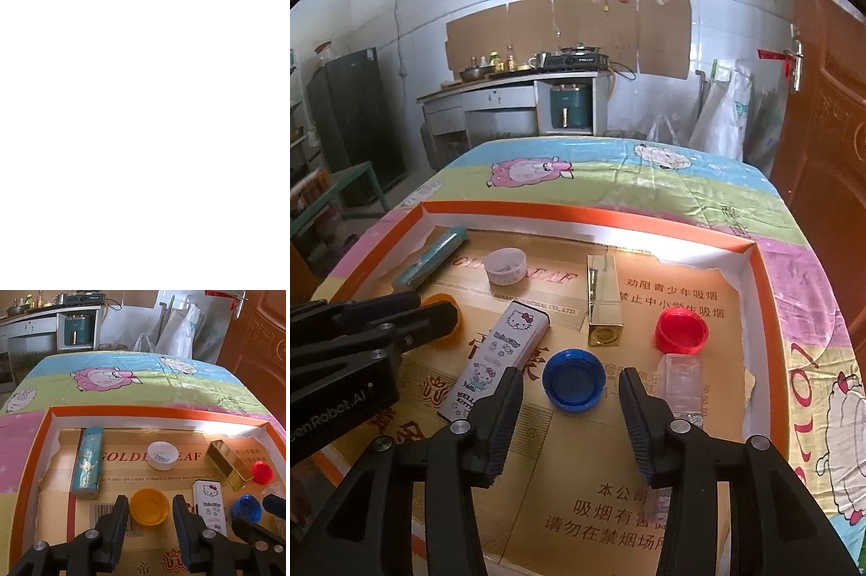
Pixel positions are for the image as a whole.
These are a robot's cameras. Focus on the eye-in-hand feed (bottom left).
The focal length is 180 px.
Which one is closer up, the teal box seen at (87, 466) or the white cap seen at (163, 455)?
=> the teal box
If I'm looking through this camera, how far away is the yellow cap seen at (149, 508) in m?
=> 0.131 meters
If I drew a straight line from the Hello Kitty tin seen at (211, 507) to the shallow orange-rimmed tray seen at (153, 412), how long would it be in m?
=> 0.117 meters
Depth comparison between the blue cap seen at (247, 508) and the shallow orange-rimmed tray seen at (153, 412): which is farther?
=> the shallow orange-rimmed tray
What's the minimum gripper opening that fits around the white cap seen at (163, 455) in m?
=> 0.030 meters
